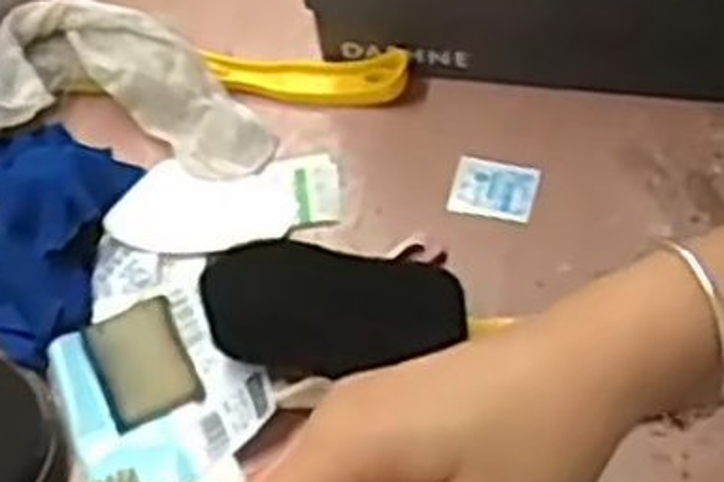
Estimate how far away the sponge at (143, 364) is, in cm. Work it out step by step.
Opposite edges: (123, 310), (166, 415)
Real size ≈ 5.6 cm
Size in pixels = sqrt((166 - 123)^2 + (415 - 310)^2) = 113 px
Focal length ≈ 1230 px
Depth = focal length * real size / size in pixels = 1230 * 5.6 / 113 = 61.0 cm
